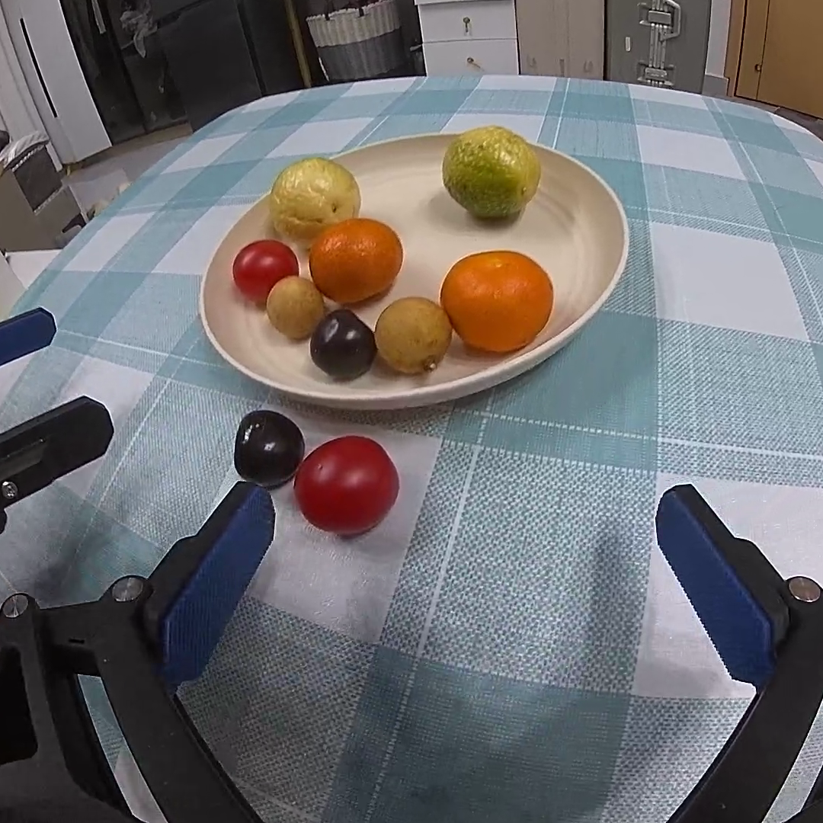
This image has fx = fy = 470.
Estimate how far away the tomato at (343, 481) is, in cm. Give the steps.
Physical span ≈ 2.9 cm
Edges: (319, 445), (374, 528)
Span in the image = √((374 − 319)² + (528 − 445)²) = 100 px
Depth = focal length × physical span ÷ span in the image = 470 × 2.9 ÷ 100 = 13.6 cm
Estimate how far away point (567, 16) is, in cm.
143.1
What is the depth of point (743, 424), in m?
0.151
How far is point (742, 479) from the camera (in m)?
0.137
